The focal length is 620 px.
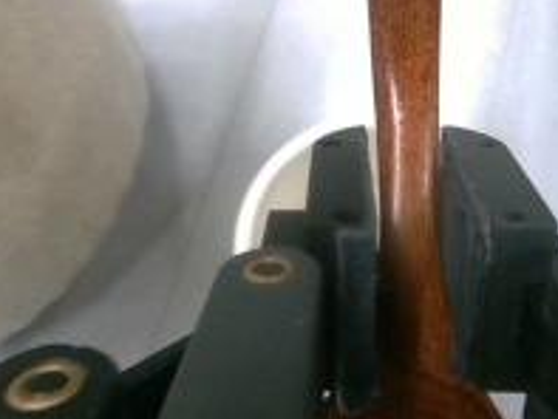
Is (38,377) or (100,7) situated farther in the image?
(100,7)

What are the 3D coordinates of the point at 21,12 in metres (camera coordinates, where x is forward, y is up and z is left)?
(0.139, 0.041, 0.053)

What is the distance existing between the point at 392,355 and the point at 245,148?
14.3 centimetres

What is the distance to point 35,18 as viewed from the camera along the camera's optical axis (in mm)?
144

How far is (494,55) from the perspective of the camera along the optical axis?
0.732ft

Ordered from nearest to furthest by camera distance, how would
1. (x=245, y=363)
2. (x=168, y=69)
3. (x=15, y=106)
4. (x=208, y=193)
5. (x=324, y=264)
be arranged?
(x=245, y=363), (x=324, y=264), (x=15, y=106), (x=208, y=193), (x=168, y=69)

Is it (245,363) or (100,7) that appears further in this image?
(100,7)

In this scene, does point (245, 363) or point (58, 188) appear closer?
point (245, 363)

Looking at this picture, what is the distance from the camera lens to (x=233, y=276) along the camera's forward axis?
0.265 feet

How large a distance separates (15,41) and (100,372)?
0.314ft

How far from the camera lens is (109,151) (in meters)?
0.190

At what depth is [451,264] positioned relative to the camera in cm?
9.6

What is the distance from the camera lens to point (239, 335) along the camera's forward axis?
0.228 feet

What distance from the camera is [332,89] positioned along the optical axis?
22.9 centimetres

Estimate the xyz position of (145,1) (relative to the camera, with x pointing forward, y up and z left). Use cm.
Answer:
(25.7, 8.3, 5.2)

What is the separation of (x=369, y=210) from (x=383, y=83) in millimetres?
23

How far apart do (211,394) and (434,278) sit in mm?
49

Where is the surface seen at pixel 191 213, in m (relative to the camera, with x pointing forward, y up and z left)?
(0.222, -0.002, 0.030)

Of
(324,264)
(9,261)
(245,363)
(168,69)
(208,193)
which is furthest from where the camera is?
(168,69)

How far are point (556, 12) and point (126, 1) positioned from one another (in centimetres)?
16.9

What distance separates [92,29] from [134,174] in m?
0.070

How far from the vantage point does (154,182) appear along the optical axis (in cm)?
22.9

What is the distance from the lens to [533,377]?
0.081m
